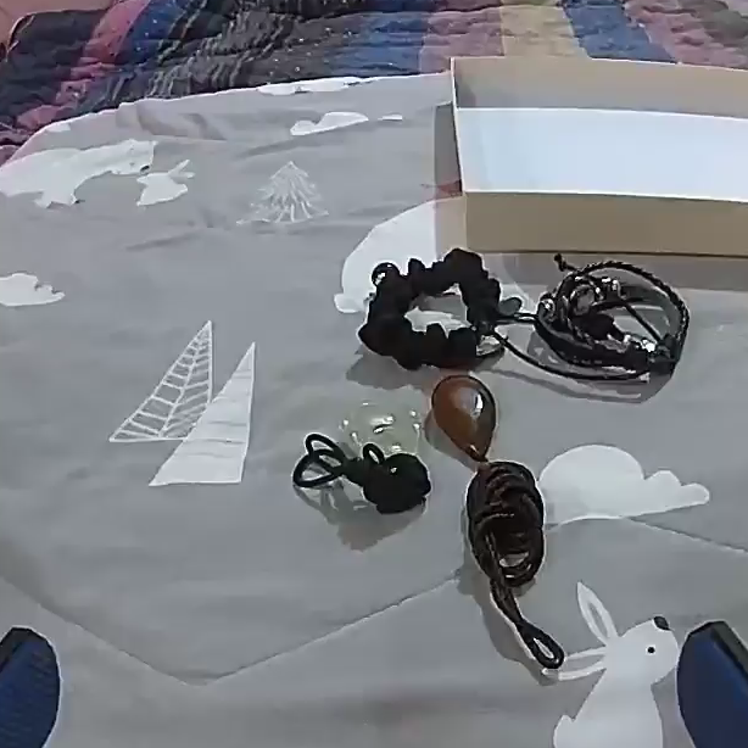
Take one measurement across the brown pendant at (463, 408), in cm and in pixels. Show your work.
Physical size ≈ 3.0 cm
Edge pixels: (437, 383), (492, 437)
Size in the image = sqrt((492 - 437)^2 + (437 - 383)^2) = 77 px
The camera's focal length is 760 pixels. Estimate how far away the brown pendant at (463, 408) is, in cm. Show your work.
Distance from the camera = focal length * physical size / size in the image = 760 * 3.0 / 77 = 29.6 cm
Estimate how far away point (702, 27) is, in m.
1.377
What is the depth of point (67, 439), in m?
0.297
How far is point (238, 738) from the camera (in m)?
0.200
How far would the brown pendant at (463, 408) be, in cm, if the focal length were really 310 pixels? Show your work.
Distance from the camera = focal length * physical size / size in the image = 310 * 3.0 / 77 = 12.1 cm
